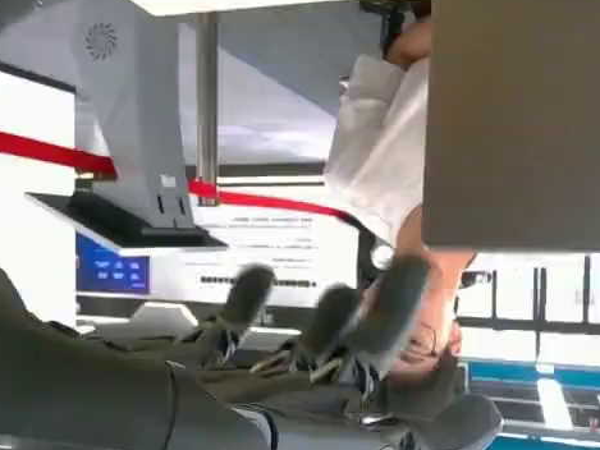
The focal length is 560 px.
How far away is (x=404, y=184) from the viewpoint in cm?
88.2

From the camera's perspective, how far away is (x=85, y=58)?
4.868 feet

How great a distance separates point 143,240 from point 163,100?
15.43 inches

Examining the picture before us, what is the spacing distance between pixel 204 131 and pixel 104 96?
0.569m

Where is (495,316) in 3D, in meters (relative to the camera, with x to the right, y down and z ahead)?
(2.214, 1.032, 6.048)

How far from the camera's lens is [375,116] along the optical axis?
90.3 cm

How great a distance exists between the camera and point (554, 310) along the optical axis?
587.7 centimetres

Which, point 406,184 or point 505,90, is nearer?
point 505,90

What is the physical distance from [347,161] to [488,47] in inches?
23.61

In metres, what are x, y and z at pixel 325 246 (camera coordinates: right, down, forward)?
(0.312, 0.251, 6.483)

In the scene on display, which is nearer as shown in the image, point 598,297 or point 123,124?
point 123,124

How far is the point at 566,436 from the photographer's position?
13.232ft

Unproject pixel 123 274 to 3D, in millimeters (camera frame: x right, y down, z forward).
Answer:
(-2078, 593, 6763)

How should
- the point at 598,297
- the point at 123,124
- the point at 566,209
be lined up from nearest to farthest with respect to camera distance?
1. the point at 566,209
2. the point at 123,124
3. the point at 598,297

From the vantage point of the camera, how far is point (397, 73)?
908 millimetres

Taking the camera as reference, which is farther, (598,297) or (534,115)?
(598,297)

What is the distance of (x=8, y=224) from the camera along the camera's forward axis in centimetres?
322.6

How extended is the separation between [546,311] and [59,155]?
18.839 feet

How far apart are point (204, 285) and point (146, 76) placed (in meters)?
5.669

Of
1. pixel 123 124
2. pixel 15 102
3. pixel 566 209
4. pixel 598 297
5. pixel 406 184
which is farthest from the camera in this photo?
pixel 598 297

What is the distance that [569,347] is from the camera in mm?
5783

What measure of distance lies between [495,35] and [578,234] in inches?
4.90

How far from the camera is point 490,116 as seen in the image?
0.304 m
